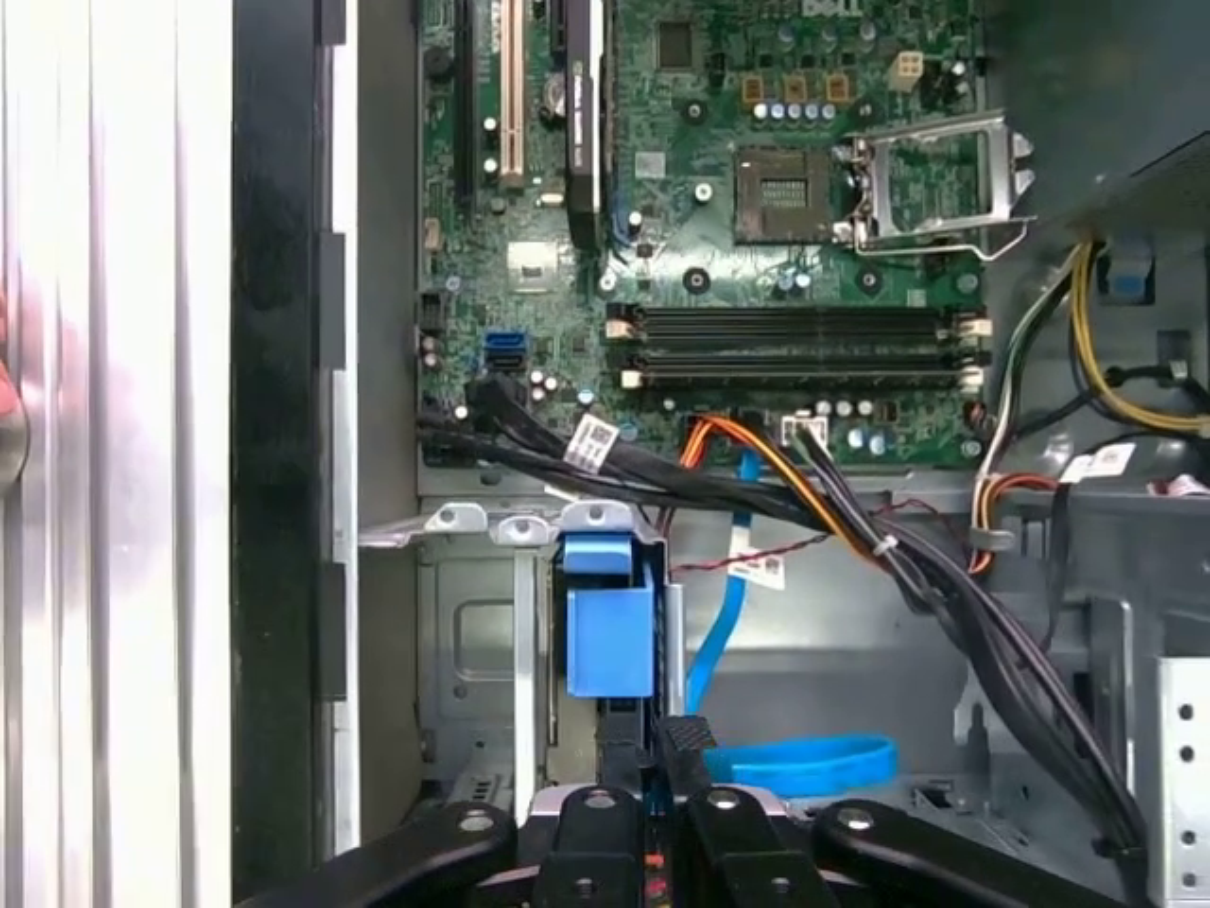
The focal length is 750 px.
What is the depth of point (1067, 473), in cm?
26.2
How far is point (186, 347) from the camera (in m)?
0.345
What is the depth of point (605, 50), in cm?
26.3
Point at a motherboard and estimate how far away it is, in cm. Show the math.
Pixel: (759, 227)
Edges: (422, 234), (944, 234)
Size in pixels = 944 - 422 = 522 px
Actual size: about 22.1 cm
Distance from the camera = focal length * actual size / size in pixels = 750 * 22.1 / 522 = 31.8 cm
